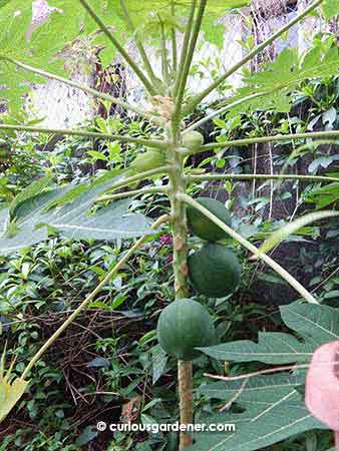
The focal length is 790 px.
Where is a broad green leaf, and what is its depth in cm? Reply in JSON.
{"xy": [263, 350], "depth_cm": 126.3}
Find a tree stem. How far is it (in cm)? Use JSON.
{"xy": [181, 275], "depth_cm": 158.8}
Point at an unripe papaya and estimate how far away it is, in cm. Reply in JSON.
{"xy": [186, 329], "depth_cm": 149.1}
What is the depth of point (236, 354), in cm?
125.6
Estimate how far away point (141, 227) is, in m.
1.23
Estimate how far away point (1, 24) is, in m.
1.79
